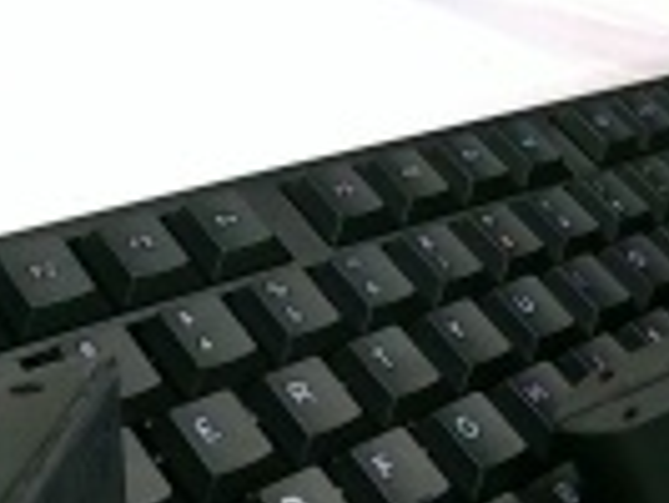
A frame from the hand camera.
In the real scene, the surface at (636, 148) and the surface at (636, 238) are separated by 4.3 cm, point to point.
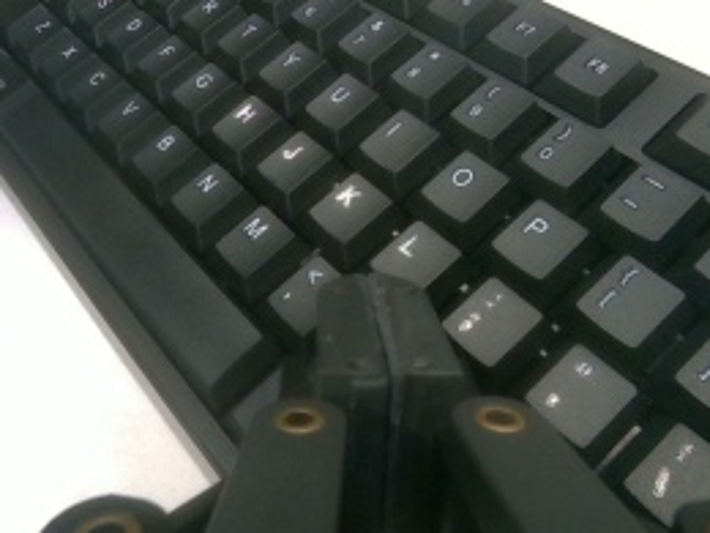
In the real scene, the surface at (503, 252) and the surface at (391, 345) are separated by 4.4 cm, point to point.
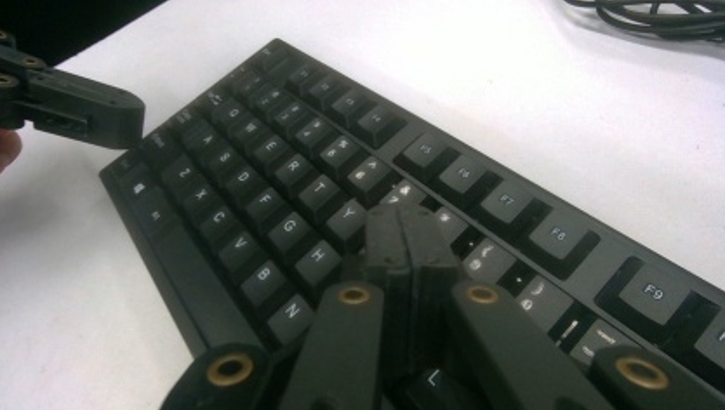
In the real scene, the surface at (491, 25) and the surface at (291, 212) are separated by 16.4 cm, point to point.
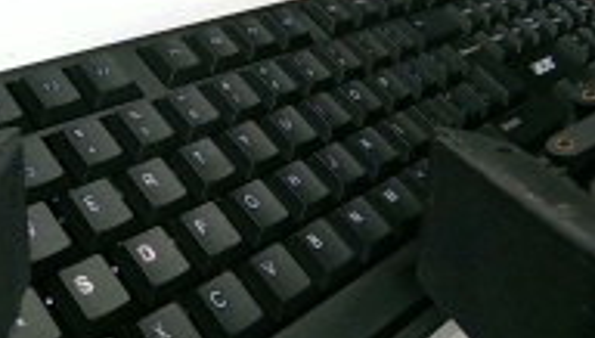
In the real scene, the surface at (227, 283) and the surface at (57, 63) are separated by 8.6 cm, point to point.
